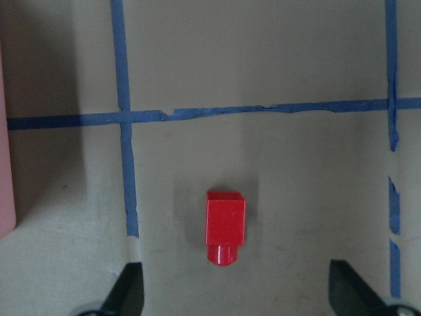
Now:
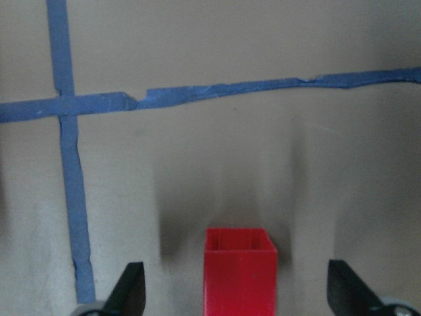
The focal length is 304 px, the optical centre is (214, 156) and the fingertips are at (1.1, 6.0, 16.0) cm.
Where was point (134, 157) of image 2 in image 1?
[164, 149]
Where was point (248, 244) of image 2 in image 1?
[231, 198]
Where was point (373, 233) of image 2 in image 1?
[304, 195]
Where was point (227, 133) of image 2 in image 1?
[220, 136]
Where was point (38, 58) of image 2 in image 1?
[108, 87]
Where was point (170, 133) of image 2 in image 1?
[186, 135]
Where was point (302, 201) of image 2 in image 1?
[262, 176]
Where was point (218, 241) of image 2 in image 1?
[213, 198]
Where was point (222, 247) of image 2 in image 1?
[216, 199]
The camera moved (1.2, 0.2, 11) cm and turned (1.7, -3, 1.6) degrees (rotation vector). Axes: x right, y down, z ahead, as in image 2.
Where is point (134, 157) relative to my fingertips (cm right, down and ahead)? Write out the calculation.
Same point in image 1: (164, 149)
Lens distortion: small
Without the rotation = (164, 149) rotated by (-1.7, 3, -1.6) degrees = (180, 159)
Disparity in x = 180 - 134 = 46 px
Pixels from centre = 180 - 214 = -34 px
Depth = (focal length · move right - pixels from centre · move ahead) / disparity = (304 · 1.2 - (-34) · 11) / 46 = (364.8 - (-374)) / 46 = 738.8 / 46 = 16.1 cm
Right of the camera = (x - centre x) · depth / focal length = (134 - 214) · 16.1 / 304 = -4.2 cm
Down from the camera = (y - centre y) · depth / focal length = (157 - 156) · 16.1 / 304 = 0.1 cm
Offset = (right, down, depth) - fingertips = (-4.2, 0.1, 16.1) - (1.1, 6.0, 16.0) = (-5.3, -5.9, 0.1) cm
If I closed now, would that point be between the fingertips? no
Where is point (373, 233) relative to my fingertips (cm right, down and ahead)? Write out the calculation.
Same point in image 1: (304, 195)
Lens distortion: small
Without the rotation = (304, 195) rotated by (-1.7, 3, -1.6) degrees = (323, 202)
Disparity in x = 323 - 373 = -50 px
Pixels from centre = 323 - 214 = 109 px
Depth = (focal length · move right - pixels from centre · move ahead) / disparity = (304 · 1.2 - 109 · 11) / (-50) = (364.8 - 1199) / (-50) = -834.2 / (-50) = 16.7 cm
Right of the camera = (x - centre x) · depth / focal length = (373 - 214) · 16.7 / 304 = 8.7 cm
Down from the camera = (y - centre y) · depth / focal length = (233 - 156) · 16.7 / 304 = 4.2 cm
Offset = (right, down, depth) - fingertips = (8.7, 4.2, 16.7) - (1.1, 6.0, 16.0) = (7.6, -1.8, 0.7) cm
If I closed now, would that point be between the fingertips? no
